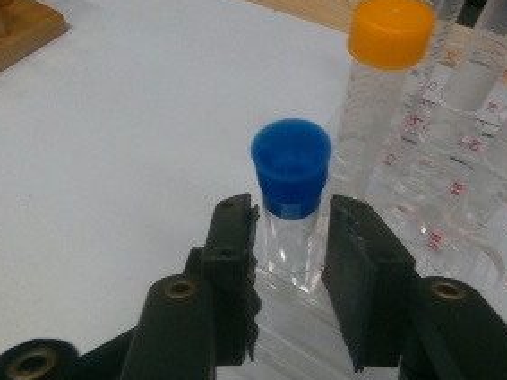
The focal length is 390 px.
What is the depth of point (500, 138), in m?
0.132
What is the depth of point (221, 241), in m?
0.081
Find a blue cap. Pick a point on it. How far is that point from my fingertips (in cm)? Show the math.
Where the fingertips would meet: at (282, 230), depth ≈ 11.2 cm
Blue cap: at (291, 149), depth ≈ 6.9 cm
Forward = object depth − fingertip depth = 6.9 − 11.2 = -4.3 cm
Right of the fingertips ≈ -0.2 cm
Down from the fingertips ≈ -1.7 cm
Total distance = √(forward² + right² + down²) = √((-4.3)² + (-0.2)² + (-1.7)²) = 4.6 cm
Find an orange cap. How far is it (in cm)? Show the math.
Position in the image: (393, 18)
Opposite edges: (354, 22), (427, 40)
Apparent size = √((427 − 354)² + (40 − 22)²) = 75 px
True size ≈ 1.9 cm
Depth = focal length × true size ÷ apparent size = 390 × 1.9 ÷ 75 = 9.9 cm
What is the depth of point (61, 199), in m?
0.218
